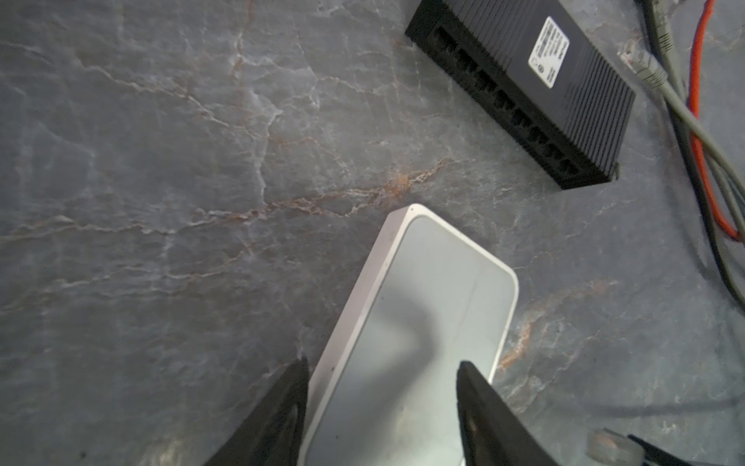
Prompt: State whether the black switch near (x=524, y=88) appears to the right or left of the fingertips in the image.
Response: right

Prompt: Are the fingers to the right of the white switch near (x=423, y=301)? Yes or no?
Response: no

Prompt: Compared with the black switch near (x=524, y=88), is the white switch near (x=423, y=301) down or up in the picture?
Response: down

